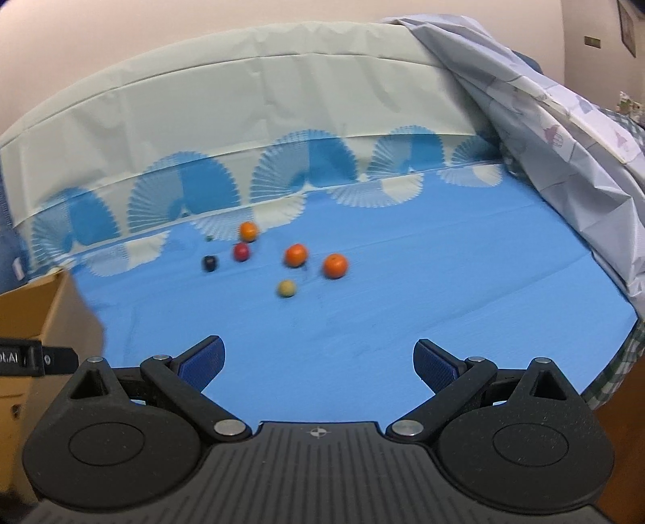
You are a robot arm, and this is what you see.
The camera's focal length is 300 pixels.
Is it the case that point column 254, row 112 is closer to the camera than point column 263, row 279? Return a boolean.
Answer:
false
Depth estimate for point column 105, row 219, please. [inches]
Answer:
22.2
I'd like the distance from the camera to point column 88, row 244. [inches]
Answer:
22.3
